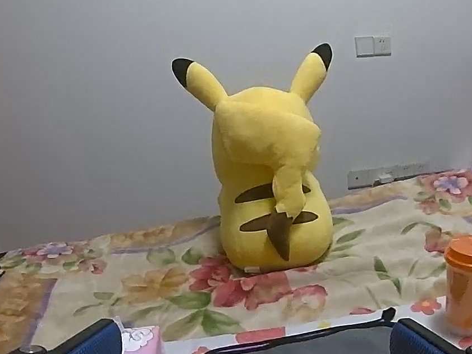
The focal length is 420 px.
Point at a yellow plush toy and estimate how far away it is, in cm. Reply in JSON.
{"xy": [275, 210], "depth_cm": 76.6}
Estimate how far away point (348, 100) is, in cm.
175.4
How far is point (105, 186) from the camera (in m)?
1.744
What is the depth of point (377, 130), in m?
1.817
